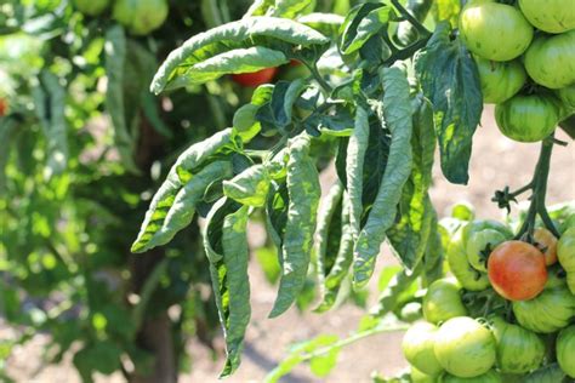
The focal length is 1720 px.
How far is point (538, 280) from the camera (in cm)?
121.2
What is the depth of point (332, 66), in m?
1.321
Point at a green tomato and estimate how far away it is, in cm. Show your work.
Location: (465, 347)
Endpoints: (442, 326), (490, 369)
Span in the image = sqrt((490 - 442)**2 + (369 - 326)**2) = 64 px
Physical span ~ 4.6 cm
Distance from the camera = focal length * physical span / span in the image = 1720 * 4.6 / 64 = 123.6 cm
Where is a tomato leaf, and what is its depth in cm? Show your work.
Location: (392, 172)
Endpoints: (363, 284), (404, 75)
Span in the image = sqrt((404 - 363)**2 + (284 - 75)**2) = 213 px
Physical span ~ 13.0 cm
Distance from the camera = focal length * physical span / span in the image = 1720 * 13.0 / 213 = 105.0 cm
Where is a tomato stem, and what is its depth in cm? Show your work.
Location: (539, 194)
Endpoints: (530, 241), (551, 135)
Span in the image = sqrt((551 - 530)**2 + (241 - 135)**2) = 108 px
Physical span ~ 7.9 cm
Distance from the camera = focal length * physical span / span in the image = 1720 * 7.9 / 108 = 125.8 cm
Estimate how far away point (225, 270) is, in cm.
108.5
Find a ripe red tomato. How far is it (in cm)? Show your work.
Location: (517, 270)
Endpoints: (496, 247), (538, 293)
Span in the image = sqrt((538 - 496)**2 + (293 - 247)**2) = 62 px
Physical span ~ 4.4 cm
Distance from the camera = focal length * physical span / span in the image = 1720 * 4.4 / 62 = 122.1 cm
